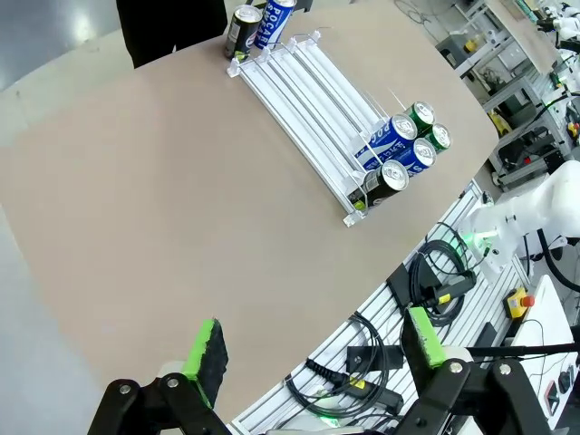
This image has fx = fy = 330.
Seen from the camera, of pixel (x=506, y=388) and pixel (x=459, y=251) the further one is pixel (x=459, y=251).
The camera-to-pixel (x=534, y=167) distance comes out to 1952 mm.
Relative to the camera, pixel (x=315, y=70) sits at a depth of 661 mm.
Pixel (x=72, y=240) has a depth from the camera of 423 mm.
